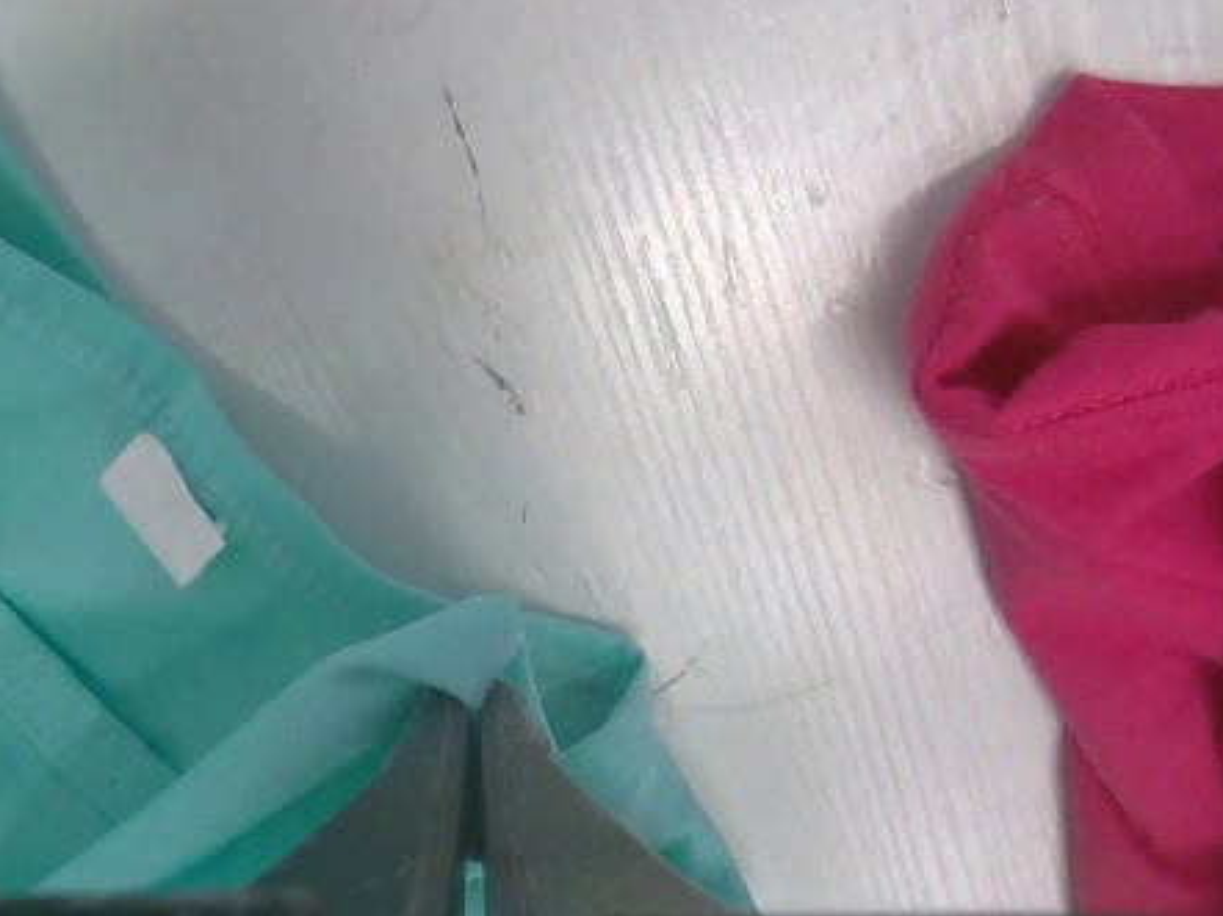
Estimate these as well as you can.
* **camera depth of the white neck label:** 201 millimetres
